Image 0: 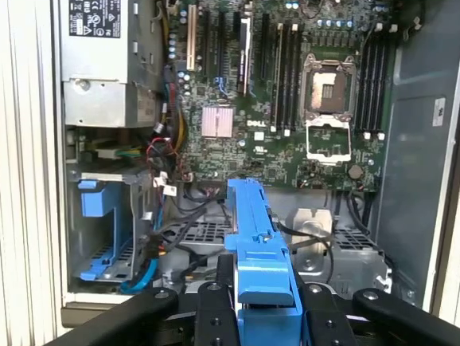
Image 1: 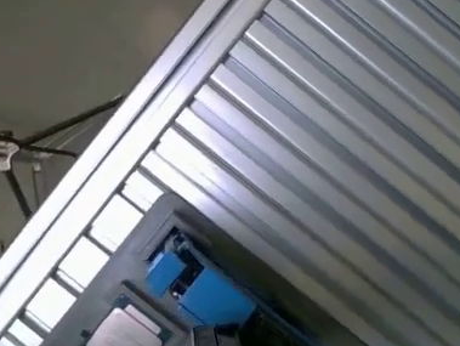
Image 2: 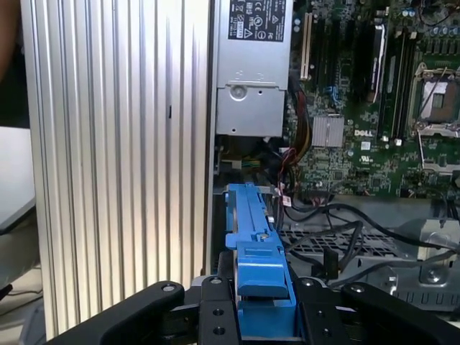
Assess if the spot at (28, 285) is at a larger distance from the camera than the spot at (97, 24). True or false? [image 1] false
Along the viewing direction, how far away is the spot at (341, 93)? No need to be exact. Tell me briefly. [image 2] It's 41 centimetres away.
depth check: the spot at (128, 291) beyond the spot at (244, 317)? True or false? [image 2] true
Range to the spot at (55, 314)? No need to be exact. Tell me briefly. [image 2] Somewhere near 48 centimetres.
